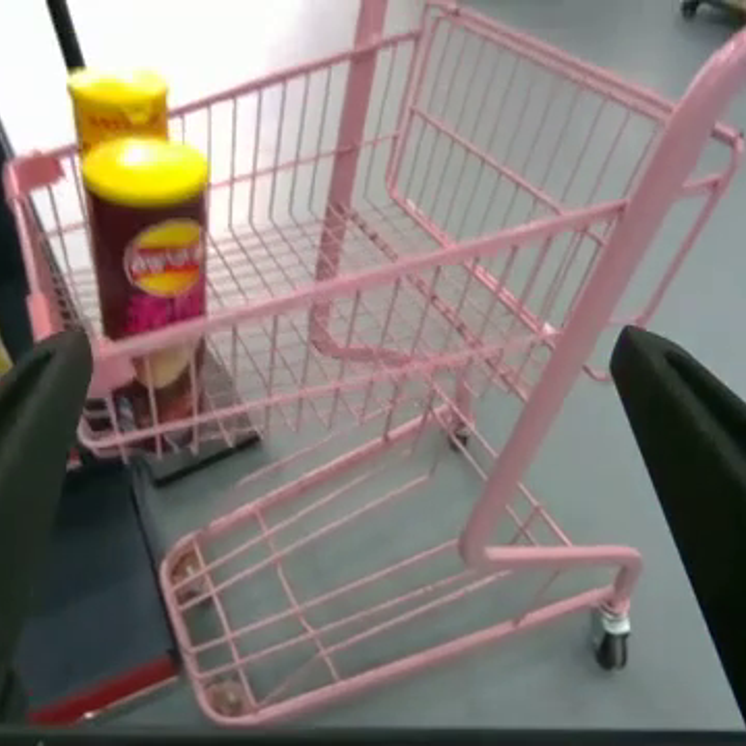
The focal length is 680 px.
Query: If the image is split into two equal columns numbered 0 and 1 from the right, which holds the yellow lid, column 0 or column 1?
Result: Column 1.
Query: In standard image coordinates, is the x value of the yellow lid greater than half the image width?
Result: No.
